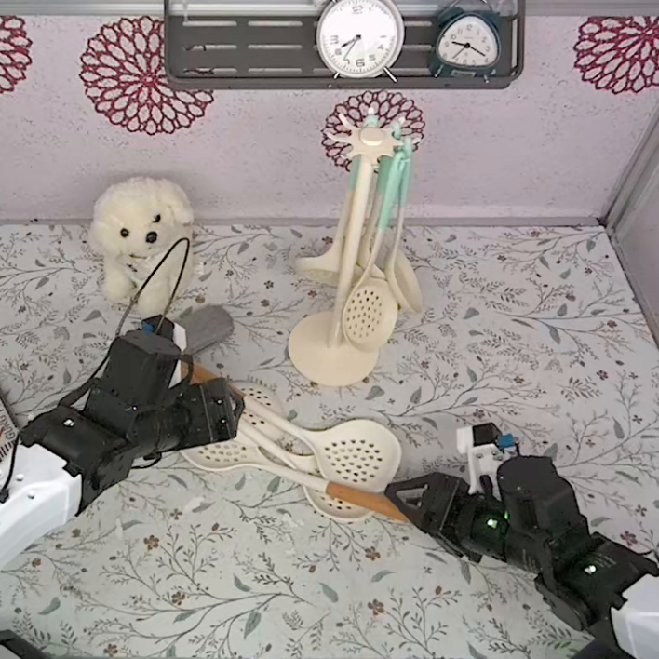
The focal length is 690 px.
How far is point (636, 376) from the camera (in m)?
1.04
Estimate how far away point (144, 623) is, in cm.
82.3
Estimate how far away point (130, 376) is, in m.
0.63
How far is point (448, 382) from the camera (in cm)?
103.4
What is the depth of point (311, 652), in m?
0.80
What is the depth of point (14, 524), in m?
0.51
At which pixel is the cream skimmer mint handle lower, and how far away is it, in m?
(407, 281), 1.015 m
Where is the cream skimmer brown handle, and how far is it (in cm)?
(361, 453), 92.9 cm
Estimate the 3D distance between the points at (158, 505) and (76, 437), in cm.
36.2
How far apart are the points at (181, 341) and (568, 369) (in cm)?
62.0
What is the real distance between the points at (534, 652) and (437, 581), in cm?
12.6
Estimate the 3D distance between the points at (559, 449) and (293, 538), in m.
0.40
